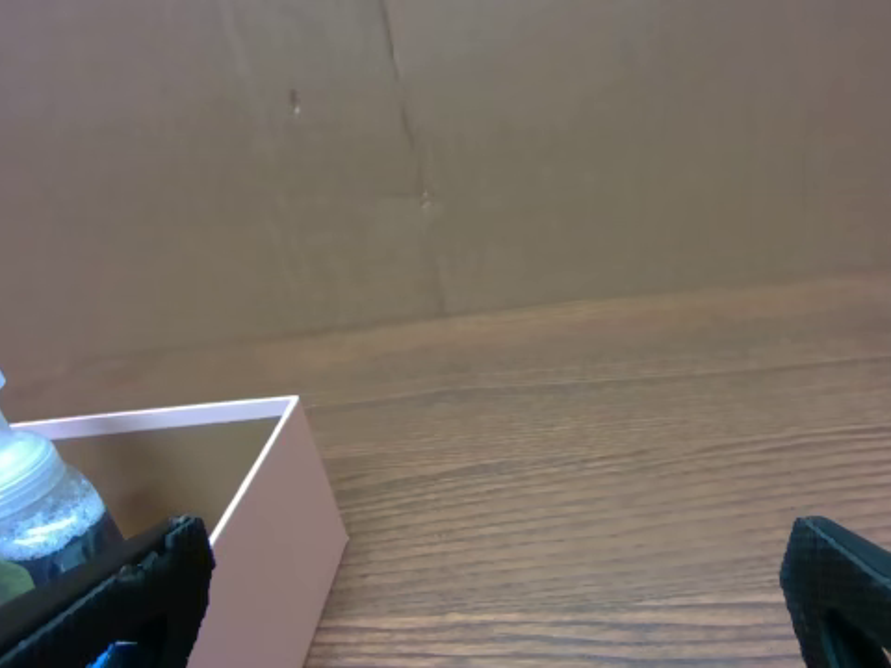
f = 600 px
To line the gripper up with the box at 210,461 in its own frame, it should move 0.161 metres left and 0.139 metres down.
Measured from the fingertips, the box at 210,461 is 0.298 metres away.
